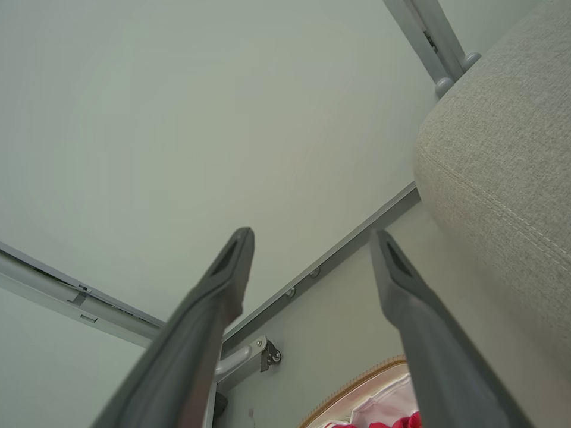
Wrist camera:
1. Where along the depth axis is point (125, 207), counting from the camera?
68.2 centimeters
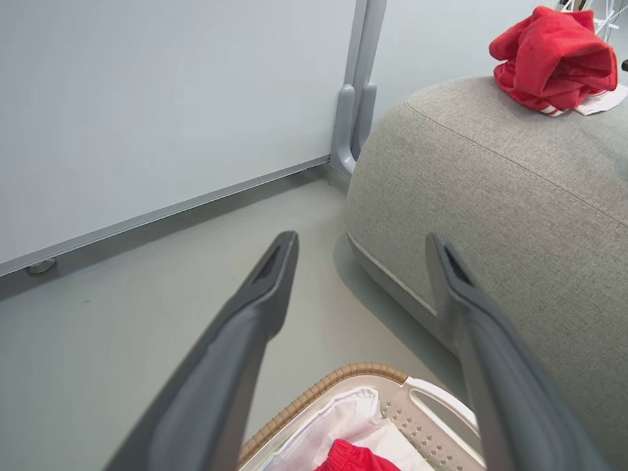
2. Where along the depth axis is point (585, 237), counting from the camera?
24.8 centimeters
